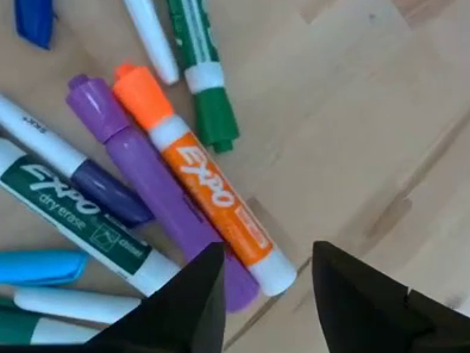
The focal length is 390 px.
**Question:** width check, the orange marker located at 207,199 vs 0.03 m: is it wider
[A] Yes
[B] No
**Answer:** [B]

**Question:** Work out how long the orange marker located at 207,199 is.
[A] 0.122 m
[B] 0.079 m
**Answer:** [A]

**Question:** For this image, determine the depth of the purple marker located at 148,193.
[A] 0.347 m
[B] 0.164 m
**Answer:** [B]

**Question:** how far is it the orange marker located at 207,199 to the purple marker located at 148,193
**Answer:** 0.025 m

